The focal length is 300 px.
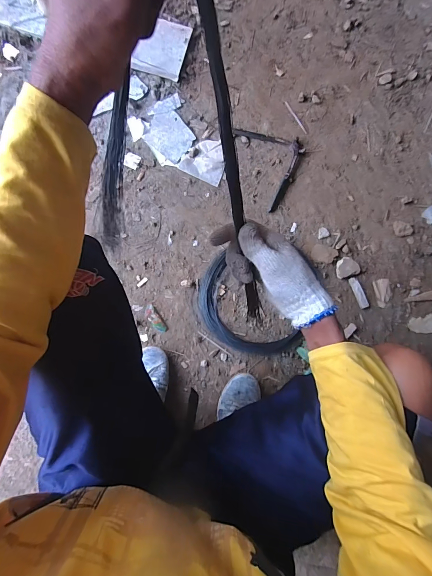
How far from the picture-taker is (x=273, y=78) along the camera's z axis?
0.873 m

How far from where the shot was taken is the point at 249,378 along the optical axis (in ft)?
2.417

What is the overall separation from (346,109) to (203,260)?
2.036 ft

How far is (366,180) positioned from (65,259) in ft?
2.850

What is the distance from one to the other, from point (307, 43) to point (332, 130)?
0.280 metres

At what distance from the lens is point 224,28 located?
87.4 centimetres

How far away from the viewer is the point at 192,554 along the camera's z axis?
0.834 feet

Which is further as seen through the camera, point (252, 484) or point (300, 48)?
point (300, 48)

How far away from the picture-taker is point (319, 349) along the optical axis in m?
0.359

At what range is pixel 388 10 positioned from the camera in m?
0.915

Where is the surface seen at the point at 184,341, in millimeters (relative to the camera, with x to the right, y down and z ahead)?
(-83, 138, 774)

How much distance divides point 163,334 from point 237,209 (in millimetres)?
505

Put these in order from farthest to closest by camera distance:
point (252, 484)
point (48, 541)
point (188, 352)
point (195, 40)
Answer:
point (195, 40) > point (188, 352) > point (252, 484) > point (48, 541)

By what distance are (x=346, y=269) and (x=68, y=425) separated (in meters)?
0.728

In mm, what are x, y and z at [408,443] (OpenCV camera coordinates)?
(206, 166, 318)

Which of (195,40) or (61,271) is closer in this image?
(61,271)

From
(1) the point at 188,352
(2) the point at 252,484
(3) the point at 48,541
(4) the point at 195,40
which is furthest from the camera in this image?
(4) the point at 195,40

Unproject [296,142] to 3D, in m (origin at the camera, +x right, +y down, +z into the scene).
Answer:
(0.231, -0.416, 0.848)

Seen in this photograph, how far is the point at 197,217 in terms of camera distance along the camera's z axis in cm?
82.4

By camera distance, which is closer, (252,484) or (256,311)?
(252,484)

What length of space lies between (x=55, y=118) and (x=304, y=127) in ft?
2.711

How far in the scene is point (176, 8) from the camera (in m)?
0.888

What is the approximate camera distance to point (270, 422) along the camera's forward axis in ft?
1.490
